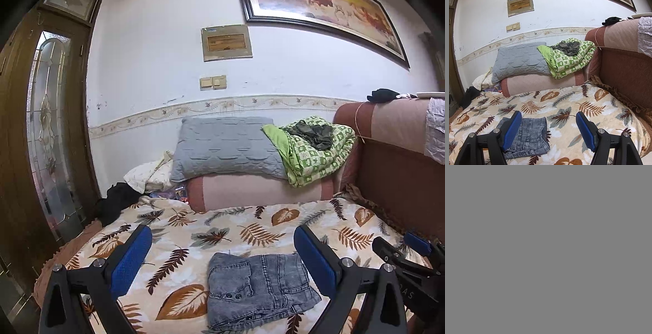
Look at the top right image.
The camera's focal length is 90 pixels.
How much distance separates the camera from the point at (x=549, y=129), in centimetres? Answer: 39.9 centimetres
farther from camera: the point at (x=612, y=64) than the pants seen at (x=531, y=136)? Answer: Yes
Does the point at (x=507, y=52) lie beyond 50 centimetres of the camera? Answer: Yes
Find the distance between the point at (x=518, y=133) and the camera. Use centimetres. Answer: 32.7 centimetres
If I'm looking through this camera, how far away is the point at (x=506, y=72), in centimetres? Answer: 79.0 centimetres
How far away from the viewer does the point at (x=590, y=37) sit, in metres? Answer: 0.833 metres
